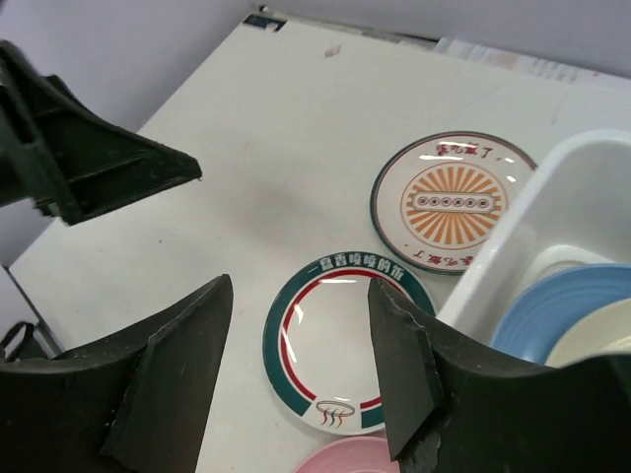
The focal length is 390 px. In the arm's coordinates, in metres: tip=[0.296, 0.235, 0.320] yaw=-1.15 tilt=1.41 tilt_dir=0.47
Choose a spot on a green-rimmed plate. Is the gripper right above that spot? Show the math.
Green-rimmed plate: pixel (318, 359)
Where the gripper would land: (395, 396)
Offset right in the picture: about -0.082 m
Offset up in the picture: about 0.042 m
Picture right, in the arm's axes = (cos(yaw), sin(yaw)) = (cos(-1.15), sin(-1.15)) = (0.408, -0.913)
Picture up, in the arm's axes = (-sin(yaw), cos(yaw)) = (0.913, 0.408)
Move = offset right * picture right + offset up * picture up = -0.082 * (0.408, -0.913) + 0.042 * (0.913, 0.408) = (0.005, 0.092) m
New position = tip + move = (0.296, 0.235) + (0.005, 0.092) = (0.301, 0.327) m
Distance to move = sqrt(0.005^2 + 0.092^2) = 0.092 m
Lined up (within 0.02 m)? 0.092 >= 0.02, so no
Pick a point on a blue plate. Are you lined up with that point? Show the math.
Blue plate: pixel (568, 295)
Where the gripper would land: (395, 396)
Offset right in the picture: about 0.154 m
Offset up in the picture: about 0.056 m
Picture right, in the arm's axes = (cos(yaw), sin(yaw)) = (cos(-1.15), sin(-1.15)) = (0.408, -0.913)
Picture up, in the arm's axes = (-sin(yaw), cos(yaw)) = (0.913, 0.408)
Move = offset right * picture right + offset up * picture up = 0.154 * (0.408, -0.913) + 0.056 * (0.913, 0.408) = (0.114, -0.118) m
New position = tip + move = (0.296, 0.235) + (0.114, -0.118) = (0.410, 0.117) m
Distance to move = sqrt(0.114^2 + (-0.118)^2) = 0.164 m
Lined up (within 0.02 m)? 0.164 >= 0.02, so no
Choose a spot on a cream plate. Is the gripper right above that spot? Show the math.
Cream plate: pixel (446, 189)
Where the gripper would land: (395, 396)
Offset right in the picture: about 0.087 m
Offset up in the picture: about 0.238 m
Picture right, in the arm's axes = (cos(yaw), sin(yaw)) = (cos(-1.15), sin(-1.15)) = (0.408, -0.913)
Picture up, in the arm's axes = (-sin(yaw), cos(yaw)) = (0.913, 0.408)
Move = offset right * picture right + offset up * picture up = 0.087 * (0.408, -0.913) + 0.238 * (0.913, 0.408) = (0.253, 0.018) m
New position = tip + move = (0.296, 0.235) + (0.253, 0.018) = (0.549, 0.253) m
Distance to move = sqrt(0.253^2 + 0.018^2) = 0.254 m
Lined up (within 0.02 m)? 0.254 >= 0.02, so no
